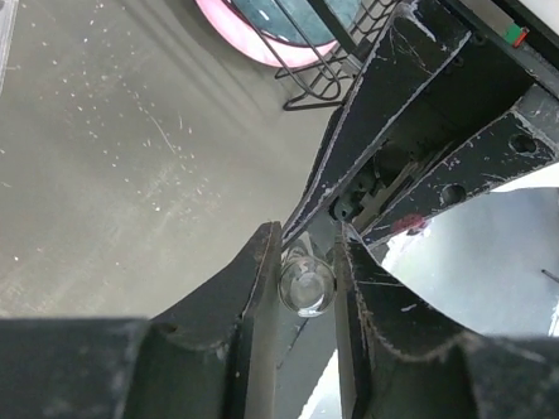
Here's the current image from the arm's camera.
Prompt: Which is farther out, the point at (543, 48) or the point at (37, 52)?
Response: The point at (37, 52)

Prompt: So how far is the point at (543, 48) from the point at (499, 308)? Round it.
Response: 67 centimeters

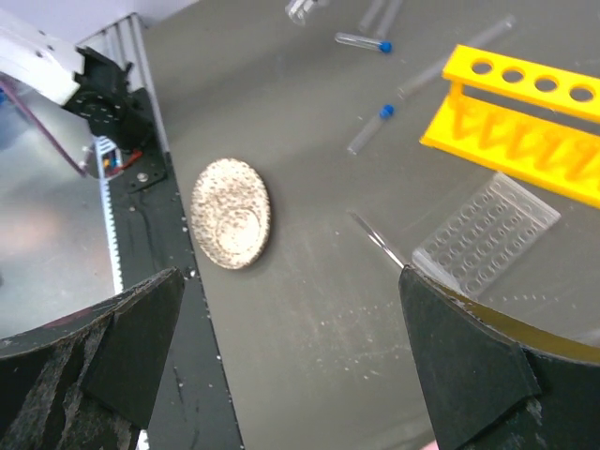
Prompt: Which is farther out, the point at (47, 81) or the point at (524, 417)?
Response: The point at (47, 81)

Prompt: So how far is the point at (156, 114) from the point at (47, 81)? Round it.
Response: 19 centimeters

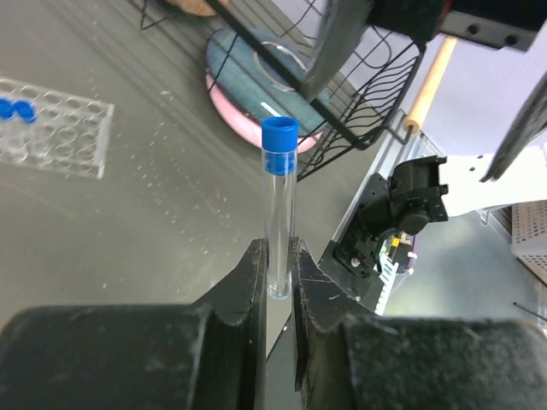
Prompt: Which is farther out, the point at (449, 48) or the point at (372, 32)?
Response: The point at (372, 32)

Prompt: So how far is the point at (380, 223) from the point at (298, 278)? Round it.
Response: 42 centimeters

